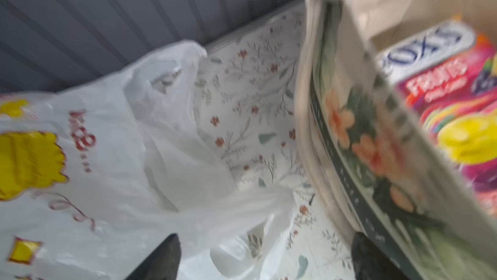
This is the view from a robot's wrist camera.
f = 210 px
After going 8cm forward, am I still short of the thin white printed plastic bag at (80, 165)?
Yes
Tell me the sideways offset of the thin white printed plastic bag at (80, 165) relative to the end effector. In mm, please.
Left: 205mm
